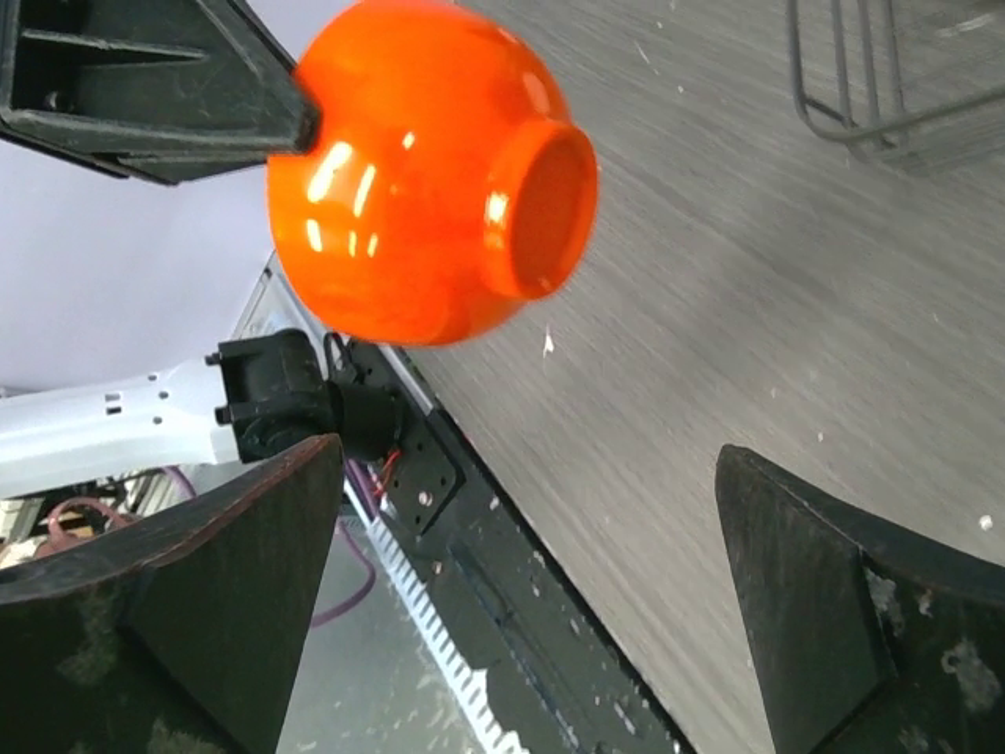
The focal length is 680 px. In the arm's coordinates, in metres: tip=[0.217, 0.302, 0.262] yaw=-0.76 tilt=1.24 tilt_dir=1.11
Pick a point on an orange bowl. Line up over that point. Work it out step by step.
Orange bowl: at (434, 203)
Spot straight below the gripper: (859, 511)
Error right in the image ~ -0.025 m
Error up in the image ~ 0.067 m
Image right, in the arm's axes = (cos(yaw), sin(yaw)) = (cos(-0.76), sin(-0.76)) = (0.725, -0.689)
Image up, in the arm's axes = (-sin(yaw), cos(yaw)) = (0.689, 0.725)
Move = error right * image right + error up * image up = -0.025 * (0.725, -0.689) + 0.067 * (0.689, 0.725) = (0.028, 0.066) m
Target = tip + move = (0.217, 0.302) + (0.028, 0.066) = (0.245, 0.368) m
Length of the move = sqrt(0.028**2 + 0.066**2) = 0.072 m
Lined up before the move (within 0.02 m)? 0.072 >= 0.02, so no
